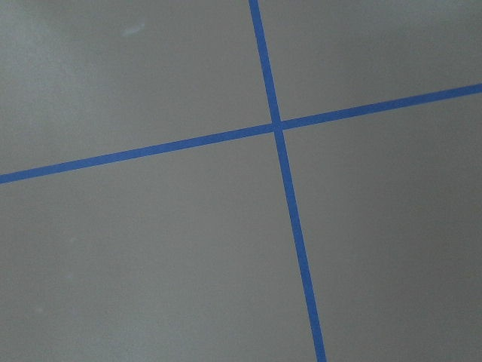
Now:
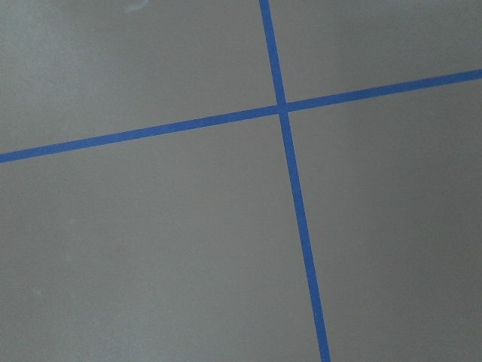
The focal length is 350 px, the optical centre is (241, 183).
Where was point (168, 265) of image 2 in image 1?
[167, 282]
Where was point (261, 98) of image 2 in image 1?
[257, 117]
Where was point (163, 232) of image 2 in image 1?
[162, 249]
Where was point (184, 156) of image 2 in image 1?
[182, 174]
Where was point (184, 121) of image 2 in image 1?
[181, 140]
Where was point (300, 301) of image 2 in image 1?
[298, 315]
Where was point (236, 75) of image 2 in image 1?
[231, 95]
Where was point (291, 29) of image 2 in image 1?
[285, 49]
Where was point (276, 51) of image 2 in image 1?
[270, 71]
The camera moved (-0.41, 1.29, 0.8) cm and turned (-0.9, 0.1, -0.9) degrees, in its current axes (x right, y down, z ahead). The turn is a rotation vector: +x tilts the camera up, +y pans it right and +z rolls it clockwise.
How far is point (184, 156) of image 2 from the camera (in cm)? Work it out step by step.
Match in image 1: (182, 174)
Lens distortion: small
Corrected for the turn = (182, 174) rotated by (0.9, -0.1, 0.9) degrees = (182, 168)
Shift in y = 168 − 156 = 12 px
Pixels from centre = 168 − 183 = -15 px
Depth = (focal length × move down − pixels from centre × move ahead) / shift = (350 × 1.29 − (-15) × 0.8) / 12 = (451.5 − (-12)) / 12 = 463.5 / 12 = 38.6 cm
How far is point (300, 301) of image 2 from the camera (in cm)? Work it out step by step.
Match in image 1: (298, 315)
Lens distortion: small
Corrected for the turn = (298, 315) rotated by (0.9, -0.1, 0.9) degrees = (295, 310)
Shift in y = 310 − 301 = 9 px, too small to triangulate
Estimated depth ≈ 38.2 cm
